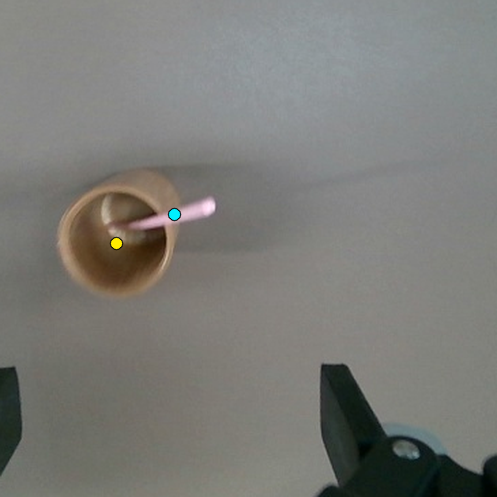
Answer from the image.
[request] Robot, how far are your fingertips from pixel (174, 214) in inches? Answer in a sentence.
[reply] Pixel (174, 214) is 8.8 inches away.
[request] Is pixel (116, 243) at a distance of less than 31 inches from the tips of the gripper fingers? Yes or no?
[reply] yes
